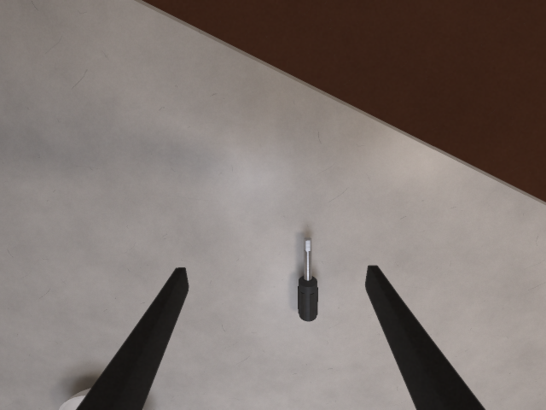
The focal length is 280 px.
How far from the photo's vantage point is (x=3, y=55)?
7.09 inches

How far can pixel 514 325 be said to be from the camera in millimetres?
255

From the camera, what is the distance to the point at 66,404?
27.6cm

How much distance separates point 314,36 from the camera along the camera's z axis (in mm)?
968

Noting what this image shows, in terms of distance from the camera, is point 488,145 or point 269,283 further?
point 488,145

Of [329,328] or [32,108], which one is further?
[329,328]

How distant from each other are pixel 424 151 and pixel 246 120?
0.13 m

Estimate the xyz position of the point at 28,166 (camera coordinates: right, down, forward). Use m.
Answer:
(-0.184, -0.029, 0.208)

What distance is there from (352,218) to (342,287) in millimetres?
67

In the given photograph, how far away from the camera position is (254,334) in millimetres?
267

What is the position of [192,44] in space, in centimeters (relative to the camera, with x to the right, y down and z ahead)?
(-5.1, -10.1, 17.5)

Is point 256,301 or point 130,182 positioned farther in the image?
point 256,301

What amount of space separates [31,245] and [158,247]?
10.9cm

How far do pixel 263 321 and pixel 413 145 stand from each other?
0.20 meters

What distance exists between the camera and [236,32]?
0.97 metres

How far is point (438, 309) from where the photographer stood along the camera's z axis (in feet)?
0.82

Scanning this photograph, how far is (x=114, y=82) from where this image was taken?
18.5 cm
